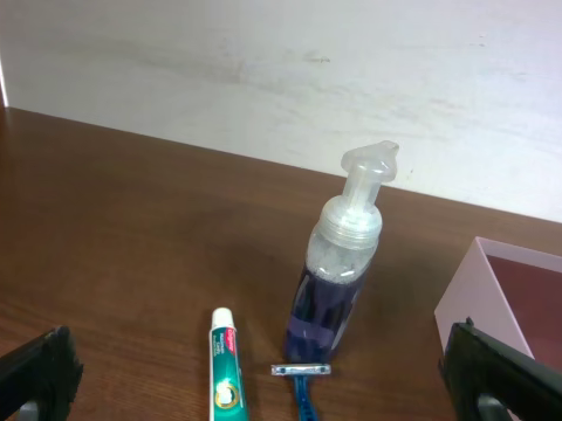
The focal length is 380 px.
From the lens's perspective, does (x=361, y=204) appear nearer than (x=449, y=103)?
Yes

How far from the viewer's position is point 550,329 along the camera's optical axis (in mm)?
361

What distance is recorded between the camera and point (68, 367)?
0.290ft

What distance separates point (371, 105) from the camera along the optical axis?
0.576 meters

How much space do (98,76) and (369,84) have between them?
0.428 meters

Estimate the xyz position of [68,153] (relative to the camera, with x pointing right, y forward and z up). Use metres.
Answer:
(-0.311, 0.540, 0.083)

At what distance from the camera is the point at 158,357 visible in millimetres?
283

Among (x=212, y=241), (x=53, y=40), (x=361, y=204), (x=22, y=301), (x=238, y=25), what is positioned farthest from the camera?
(x=53, y=40)

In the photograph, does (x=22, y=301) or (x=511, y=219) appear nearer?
(x=22, y=301)

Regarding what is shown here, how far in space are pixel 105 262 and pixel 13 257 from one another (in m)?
0.084

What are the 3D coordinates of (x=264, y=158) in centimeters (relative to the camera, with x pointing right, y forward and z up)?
(-2.9, 63.8, 8.7)

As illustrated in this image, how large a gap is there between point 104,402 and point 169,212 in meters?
0.246

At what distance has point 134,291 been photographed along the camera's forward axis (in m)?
0.336

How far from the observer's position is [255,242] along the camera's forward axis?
433 millimetres

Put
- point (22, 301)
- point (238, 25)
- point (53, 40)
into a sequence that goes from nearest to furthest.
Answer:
point (22, 301), point (238, 25), point (53, 40)

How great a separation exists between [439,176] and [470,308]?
0.337 meters

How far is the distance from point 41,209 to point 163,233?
0.141 metres

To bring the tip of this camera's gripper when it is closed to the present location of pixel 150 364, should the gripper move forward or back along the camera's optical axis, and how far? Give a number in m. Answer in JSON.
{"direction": "forward", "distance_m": 0.182}

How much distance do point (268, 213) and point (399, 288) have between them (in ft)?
0.603

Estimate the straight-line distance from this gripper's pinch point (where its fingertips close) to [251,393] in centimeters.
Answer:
20.3

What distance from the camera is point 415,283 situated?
42.0 centimetres

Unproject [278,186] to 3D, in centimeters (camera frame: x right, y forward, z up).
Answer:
(-0.5, 56.5, 3.6)

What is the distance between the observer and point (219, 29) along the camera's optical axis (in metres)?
0.548

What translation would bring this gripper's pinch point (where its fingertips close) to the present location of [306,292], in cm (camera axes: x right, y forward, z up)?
(2.2, 17.2, -2.4)

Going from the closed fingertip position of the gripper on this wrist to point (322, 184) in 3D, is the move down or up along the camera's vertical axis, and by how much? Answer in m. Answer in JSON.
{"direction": "up", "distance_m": 0.075}

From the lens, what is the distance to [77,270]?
1.132 ft

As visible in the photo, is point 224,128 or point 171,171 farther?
point 224,128
